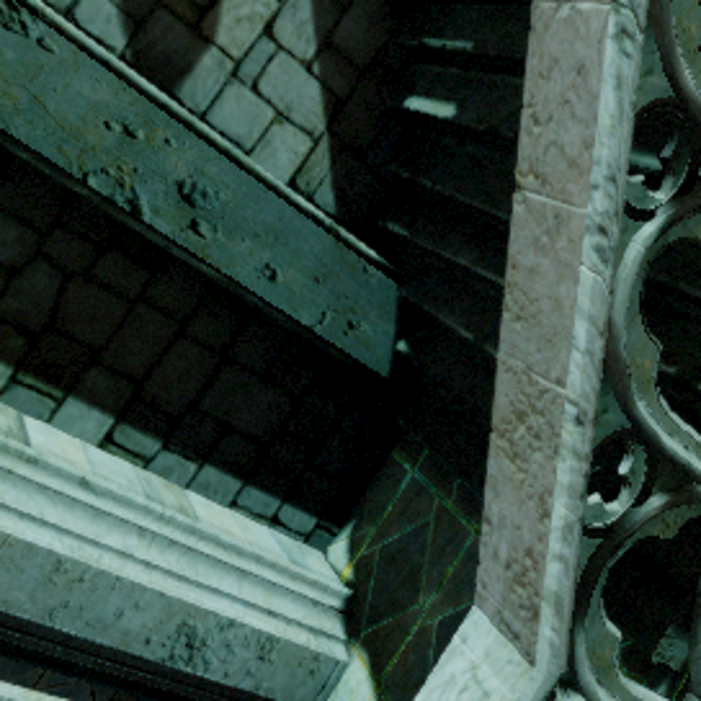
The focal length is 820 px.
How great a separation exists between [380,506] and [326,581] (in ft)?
1.89

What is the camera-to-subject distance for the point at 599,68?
2.15 metres

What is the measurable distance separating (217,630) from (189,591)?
0.27m

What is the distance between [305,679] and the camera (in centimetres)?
498

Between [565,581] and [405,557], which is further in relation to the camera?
[405,557]

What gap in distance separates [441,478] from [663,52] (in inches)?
129

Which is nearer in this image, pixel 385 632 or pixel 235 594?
pixel 235 594

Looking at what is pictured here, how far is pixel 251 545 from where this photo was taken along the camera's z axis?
493 cm

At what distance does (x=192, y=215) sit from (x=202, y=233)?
12cm

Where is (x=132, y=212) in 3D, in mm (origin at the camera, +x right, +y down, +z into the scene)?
(-1123, -729, 4195)

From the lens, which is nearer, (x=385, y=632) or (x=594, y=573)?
(x=594, y=573)

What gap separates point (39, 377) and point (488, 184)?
8.59 ft

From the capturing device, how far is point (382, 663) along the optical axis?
4.94 m

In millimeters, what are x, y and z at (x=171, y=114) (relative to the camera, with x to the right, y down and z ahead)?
(-920, -1216, 4066)

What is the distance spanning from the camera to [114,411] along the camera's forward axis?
4862mm

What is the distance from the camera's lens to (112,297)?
4587mm

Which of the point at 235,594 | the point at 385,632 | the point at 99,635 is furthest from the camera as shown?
the point at 385,632

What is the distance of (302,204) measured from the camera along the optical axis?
15.1 feet

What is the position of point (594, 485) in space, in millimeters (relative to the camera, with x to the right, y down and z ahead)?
(1098, 565, 3934)

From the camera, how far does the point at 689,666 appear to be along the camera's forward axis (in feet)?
12.4

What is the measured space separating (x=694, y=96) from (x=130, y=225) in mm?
2822

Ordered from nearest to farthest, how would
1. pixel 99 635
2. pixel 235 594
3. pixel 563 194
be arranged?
pixel 563 194
pixel 99 635
pixel 235 594

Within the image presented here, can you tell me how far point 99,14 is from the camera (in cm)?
393
